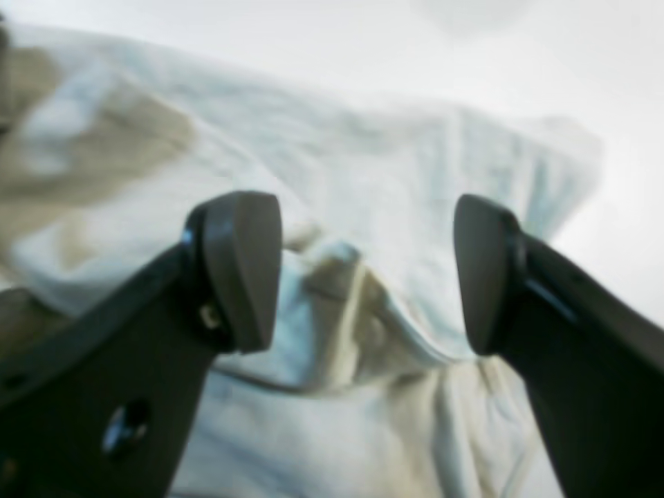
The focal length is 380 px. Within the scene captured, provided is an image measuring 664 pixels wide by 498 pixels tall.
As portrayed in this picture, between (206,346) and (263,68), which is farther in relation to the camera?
(263,68)

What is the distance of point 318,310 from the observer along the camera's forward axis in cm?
16.9

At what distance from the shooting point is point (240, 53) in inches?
7.42

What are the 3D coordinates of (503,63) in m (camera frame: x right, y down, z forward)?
(0.091, -0.098, 0.193)

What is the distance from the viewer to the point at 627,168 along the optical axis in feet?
0.618

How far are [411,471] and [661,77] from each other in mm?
249

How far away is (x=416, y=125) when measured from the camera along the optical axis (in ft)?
0.615

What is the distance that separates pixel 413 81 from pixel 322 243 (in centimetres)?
9.7

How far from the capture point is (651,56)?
0.196 meters

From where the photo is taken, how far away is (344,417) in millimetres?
172

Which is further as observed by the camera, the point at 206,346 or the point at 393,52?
the point at 393,52

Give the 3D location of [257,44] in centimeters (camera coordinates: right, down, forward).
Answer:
(-3.6, -10.0, 18.9)

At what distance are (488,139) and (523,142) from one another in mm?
19

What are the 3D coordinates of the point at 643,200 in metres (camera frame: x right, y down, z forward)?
(0.166, -0.026, 0.187)

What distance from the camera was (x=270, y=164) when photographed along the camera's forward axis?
183 mm

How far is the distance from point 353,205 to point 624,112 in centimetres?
15.9

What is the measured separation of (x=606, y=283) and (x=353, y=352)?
134 mm

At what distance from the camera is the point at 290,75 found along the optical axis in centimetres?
18.8

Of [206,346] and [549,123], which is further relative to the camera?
[549,123]

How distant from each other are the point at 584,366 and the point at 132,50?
8.45 inches

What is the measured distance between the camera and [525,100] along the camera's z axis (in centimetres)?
19.1
